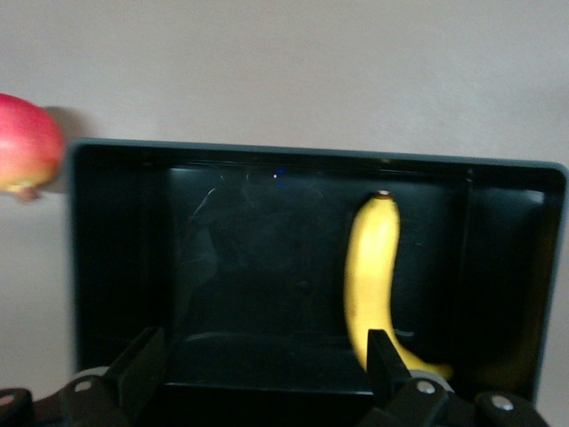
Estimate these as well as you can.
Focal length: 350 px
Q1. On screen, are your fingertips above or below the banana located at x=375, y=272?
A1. below

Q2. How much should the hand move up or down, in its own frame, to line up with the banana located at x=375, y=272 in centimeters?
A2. 0.7 up

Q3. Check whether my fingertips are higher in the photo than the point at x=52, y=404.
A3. yes

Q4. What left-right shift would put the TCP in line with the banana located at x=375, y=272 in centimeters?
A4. 8.2 to the right

